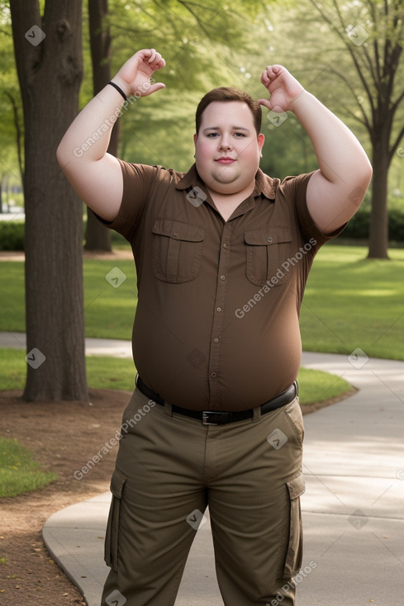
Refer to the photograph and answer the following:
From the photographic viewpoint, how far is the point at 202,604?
3891mm

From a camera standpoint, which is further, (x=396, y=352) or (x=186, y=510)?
(x=396, y=352)

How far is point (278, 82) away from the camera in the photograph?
2.85m

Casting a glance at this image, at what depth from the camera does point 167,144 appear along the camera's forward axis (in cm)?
4403

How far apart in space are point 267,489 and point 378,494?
298 centimetres

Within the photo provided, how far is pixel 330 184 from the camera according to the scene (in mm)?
2770

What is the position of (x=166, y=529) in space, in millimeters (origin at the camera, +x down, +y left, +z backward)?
(717, 112, -2814)

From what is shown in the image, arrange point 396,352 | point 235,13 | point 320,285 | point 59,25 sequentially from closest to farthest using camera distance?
point 59,25, point 396,352, point 235,13, point 320,285

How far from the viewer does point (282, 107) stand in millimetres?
2850

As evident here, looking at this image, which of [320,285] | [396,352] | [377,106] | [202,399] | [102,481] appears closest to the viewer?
[202,399]

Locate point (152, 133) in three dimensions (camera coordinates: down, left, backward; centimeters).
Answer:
(-743, 217, -3891)

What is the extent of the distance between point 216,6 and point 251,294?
43.1 ft

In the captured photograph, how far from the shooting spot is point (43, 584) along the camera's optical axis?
4.12 m

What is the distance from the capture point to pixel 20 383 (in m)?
9.36

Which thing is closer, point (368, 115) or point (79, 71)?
point (79, 71)

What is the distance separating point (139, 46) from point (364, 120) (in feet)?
44.4

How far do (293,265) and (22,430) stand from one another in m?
4.78

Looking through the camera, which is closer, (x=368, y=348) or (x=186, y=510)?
(x=186, y=510)

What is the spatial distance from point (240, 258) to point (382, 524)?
9.01 feet

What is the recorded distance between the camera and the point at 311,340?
13.3 metres

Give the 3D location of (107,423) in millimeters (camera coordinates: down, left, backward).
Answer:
(1027, 799, -7551)

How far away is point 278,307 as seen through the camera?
2836 mm

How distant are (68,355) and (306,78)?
28.4m
